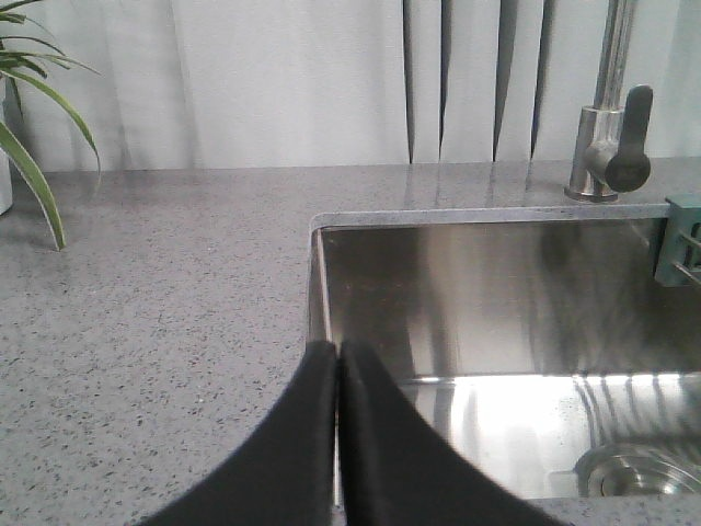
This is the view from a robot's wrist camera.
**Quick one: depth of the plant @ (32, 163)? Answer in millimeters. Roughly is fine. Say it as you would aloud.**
four hundred fifty-five millimetres

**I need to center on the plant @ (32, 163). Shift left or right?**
left

